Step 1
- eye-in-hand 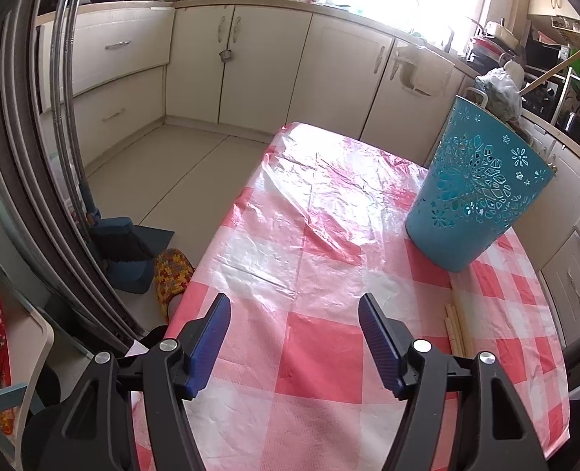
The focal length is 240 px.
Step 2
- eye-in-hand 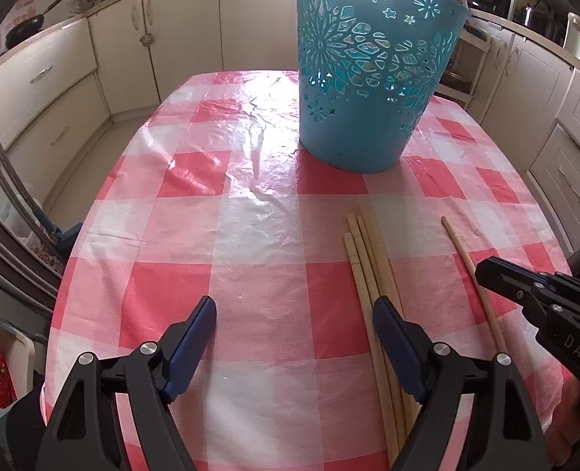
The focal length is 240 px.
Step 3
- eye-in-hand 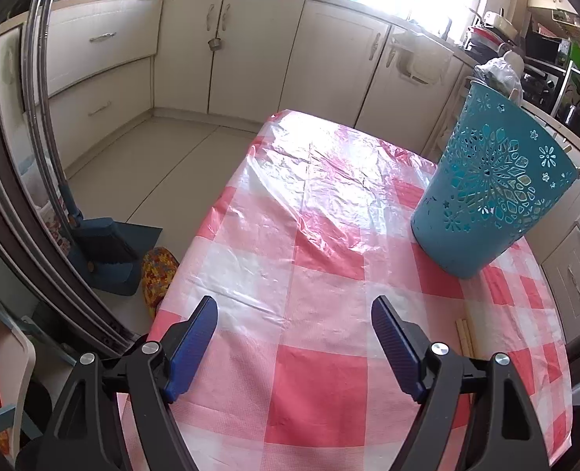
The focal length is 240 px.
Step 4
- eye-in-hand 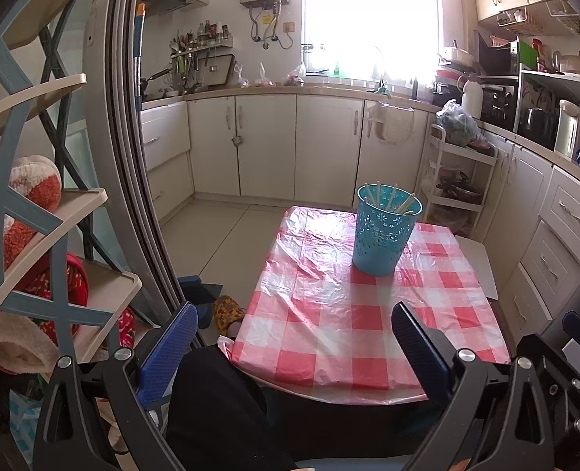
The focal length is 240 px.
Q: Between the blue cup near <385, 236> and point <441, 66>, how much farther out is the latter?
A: 676 millimeters farther.
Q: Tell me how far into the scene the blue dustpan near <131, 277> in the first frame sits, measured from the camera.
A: The camera is 504 millimeters from the blue dustpan near <131, 277> in the first frame.
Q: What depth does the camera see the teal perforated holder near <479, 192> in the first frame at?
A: It's about 158 millimeters away.
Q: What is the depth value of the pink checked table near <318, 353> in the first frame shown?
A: Roughly 139 millimeters.
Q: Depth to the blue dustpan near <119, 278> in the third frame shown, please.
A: The blue dustpan near <119, 278> in the third frame shown sits about 464 millimeters away.
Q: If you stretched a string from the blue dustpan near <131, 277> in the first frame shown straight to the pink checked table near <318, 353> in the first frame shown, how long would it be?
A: My estimate is 552 millimeters.
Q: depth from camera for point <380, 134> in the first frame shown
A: 1036 millimeters, roughly.
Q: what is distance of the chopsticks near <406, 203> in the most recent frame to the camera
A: It's roughly 425 millimeters from the lens.
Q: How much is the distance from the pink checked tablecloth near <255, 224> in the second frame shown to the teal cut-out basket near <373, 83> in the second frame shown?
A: Best guess: 120 millimeters.
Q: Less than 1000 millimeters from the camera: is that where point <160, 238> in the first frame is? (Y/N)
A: Y.
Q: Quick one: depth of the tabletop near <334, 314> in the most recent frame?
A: It's 400 millimeters away.
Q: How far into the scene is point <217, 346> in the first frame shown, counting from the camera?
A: Its depth is about 96 millimeters.
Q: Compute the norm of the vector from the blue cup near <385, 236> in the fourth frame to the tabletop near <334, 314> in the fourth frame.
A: They're about 168 millimeters apart.
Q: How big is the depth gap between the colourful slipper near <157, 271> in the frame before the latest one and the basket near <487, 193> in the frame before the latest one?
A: My estimate is 347 millimeters.
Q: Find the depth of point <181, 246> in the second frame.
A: Looks like 143 millimeters.
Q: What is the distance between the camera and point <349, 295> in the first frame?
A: Maybe 176 millimeters.
